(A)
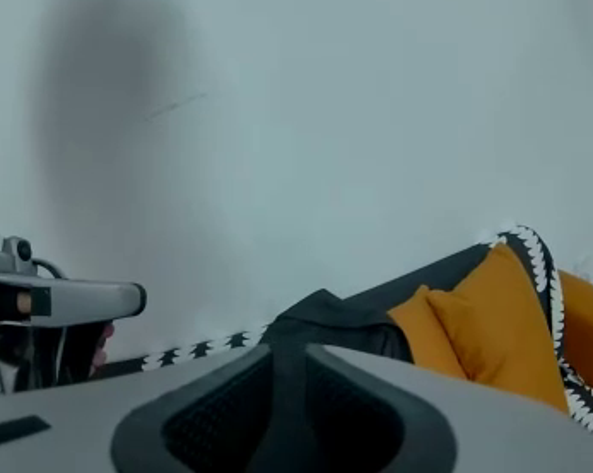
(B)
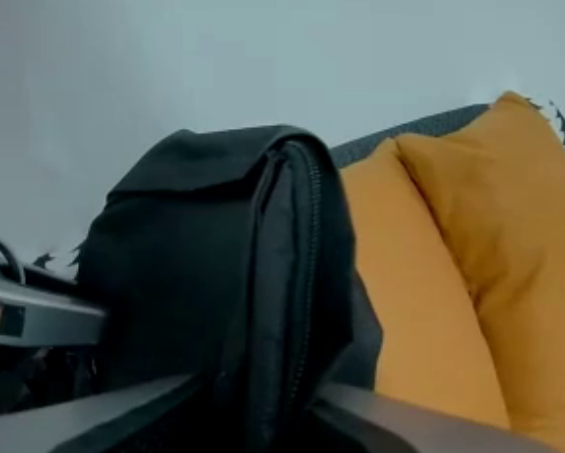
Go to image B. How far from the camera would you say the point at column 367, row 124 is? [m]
0.31m

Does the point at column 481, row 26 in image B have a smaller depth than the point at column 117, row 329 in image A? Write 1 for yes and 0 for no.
1

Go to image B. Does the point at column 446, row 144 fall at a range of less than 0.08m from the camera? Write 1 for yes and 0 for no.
0

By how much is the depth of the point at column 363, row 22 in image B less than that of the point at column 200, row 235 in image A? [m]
0.12m

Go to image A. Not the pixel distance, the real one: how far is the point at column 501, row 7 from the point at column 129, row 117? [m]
0.68m

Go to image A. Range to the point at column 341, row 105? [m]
0.34m

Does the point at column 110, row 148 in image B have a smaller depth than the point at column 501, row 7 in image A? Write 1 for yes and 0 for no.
1

